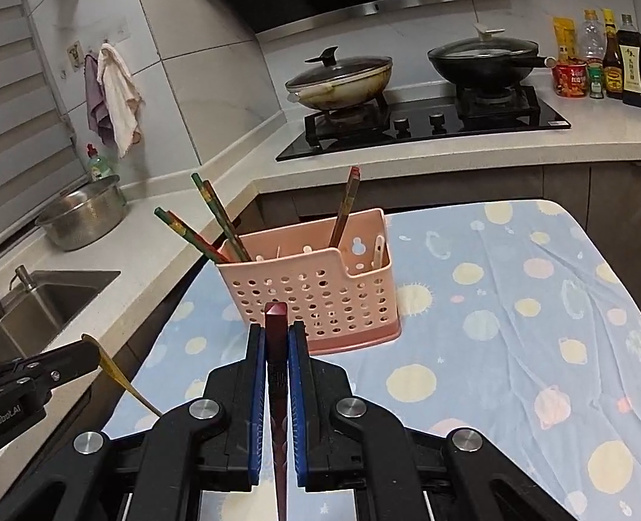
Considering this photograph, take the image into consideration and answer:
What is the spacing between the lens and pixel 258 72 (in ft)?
3.960

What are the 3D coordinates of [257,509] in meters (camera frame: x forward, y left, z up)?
(0.288, 0.051, -0.232)

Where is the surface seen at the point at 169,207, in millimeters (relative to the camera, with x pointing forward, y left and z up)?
(876, 376, 132)

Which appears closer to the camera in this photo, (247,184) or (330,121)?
(247,184)

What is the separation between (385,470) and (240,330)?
18.59 inches

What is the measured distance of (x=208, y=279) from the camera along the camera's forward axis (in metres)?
0.649

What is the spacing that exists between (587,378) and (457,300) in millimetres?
202

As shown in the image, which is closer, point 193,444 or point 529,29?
point 193,444

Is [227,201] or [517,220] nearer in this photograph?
[517,220]

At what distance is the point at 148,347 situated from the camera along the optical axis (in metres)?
0.579

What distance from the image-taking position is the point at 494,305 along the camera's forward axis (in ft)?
1.424

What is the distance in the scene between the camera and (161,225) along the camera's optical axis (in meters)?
0.782

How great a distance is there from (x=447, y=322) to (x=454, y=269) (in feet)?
0.344

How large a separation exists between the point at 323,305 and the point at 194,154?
67.0 cm

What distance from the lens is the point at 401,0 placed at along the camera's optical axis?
3.127 ft

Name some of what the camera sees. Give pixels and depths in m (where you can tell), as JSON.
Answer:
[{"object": "dark red chopstick", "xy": [277, 418]}, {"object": "thin gold-coloured metal utensil", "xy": [120, 378], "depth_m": 0.202}]

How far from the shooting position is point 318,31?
1.139m

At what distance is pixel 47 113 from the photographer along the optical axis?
2.872 feet
